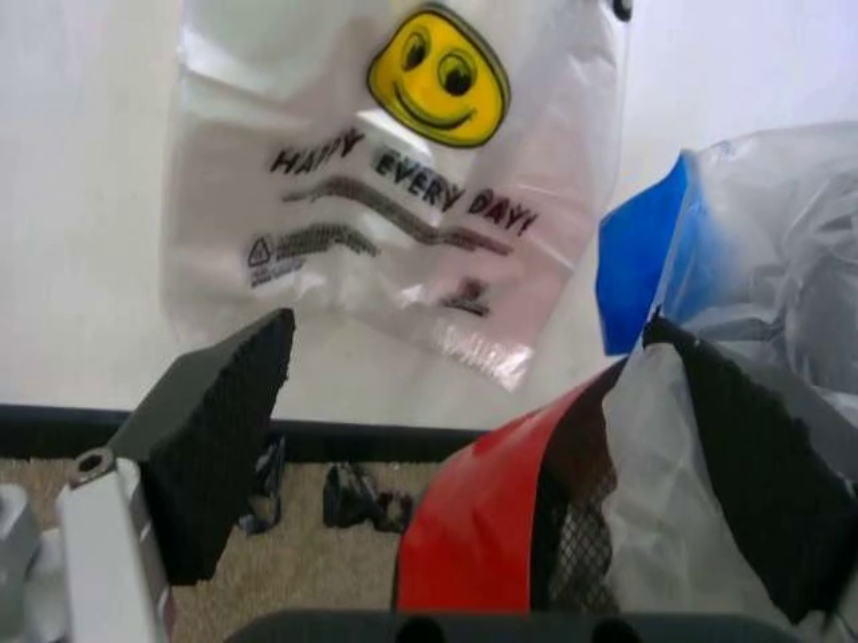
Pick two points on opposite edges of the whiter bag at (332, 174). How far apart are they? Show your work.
True size ~ 29.8 cm
Edge pixels: (172, 161), (607, 198)
Size in pixels = sqrt((607 - 172)**2 + (198 - 161)**2) = 437 px
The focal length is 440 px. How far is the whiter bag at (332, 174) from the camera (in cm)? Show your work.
Depth = focal length * true size / size in pixels = 440 * 29.8 / 437 = 30.0 cm
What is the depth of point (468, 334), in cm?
39.8
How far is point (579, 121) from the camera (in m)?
0.31
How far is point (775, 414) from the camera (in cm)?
8.5
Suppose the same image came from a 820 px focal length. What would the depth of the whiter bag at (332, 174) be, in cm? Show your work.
Depth = focal length * true size / size in pixels = 820 * 29.8 / 437 = 55.9 cm
